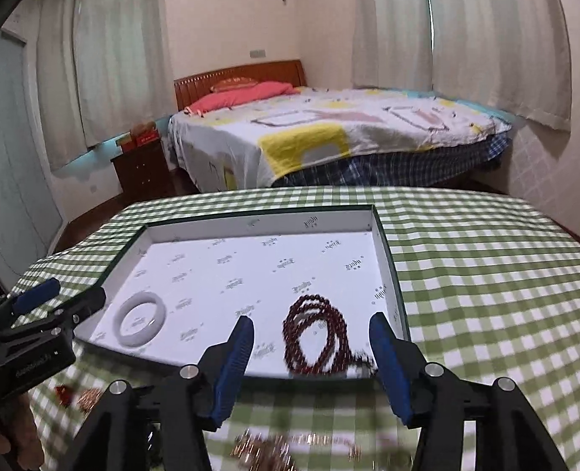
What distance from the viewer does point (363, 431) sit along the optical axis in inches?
5.01

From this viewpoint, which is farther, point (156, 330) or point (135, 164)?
point (135, 164)

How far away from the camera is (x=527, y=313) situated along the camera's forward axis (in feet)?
0.535

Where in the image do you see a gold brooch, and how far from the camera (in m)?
(271, 458), 0.110 m

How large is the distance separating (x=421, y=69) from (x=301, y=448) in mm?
1886

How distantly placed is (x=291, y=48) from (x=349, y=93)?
1460 mm

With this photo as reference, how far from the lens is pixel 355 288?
23.4cm

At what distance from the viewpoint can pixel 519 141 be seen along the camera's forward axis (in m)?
0.961

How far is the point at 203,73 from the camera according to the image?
2.019m

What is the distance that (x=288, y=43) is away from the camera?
2.295m

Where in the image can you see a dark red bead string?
(309, 299)

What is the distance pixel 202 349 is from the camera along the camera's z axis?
0.200 m

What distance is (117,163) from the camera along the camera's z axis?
171.5 centimetres

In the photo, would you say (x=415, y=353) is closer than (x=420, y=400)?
No

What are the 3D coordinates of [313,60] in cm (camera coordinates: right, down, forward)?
(20.1, -185.5, 227.4)

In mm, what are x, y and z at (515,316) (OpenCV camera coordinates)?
(213, 73, 166)

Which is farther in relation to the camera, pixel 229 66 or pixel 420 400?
pixel 229 66

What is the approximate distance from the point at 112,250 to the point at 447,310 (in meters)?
0.494

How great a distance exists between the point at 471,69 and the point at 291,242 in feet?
5.134
